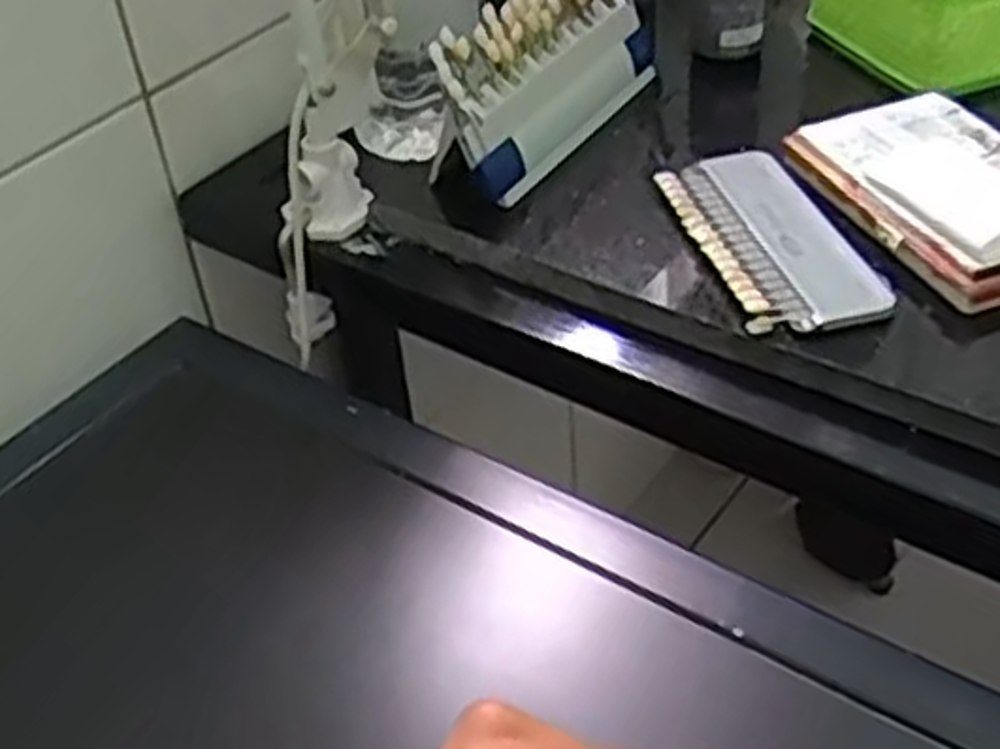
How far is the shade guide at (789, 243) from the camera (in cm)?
57.9
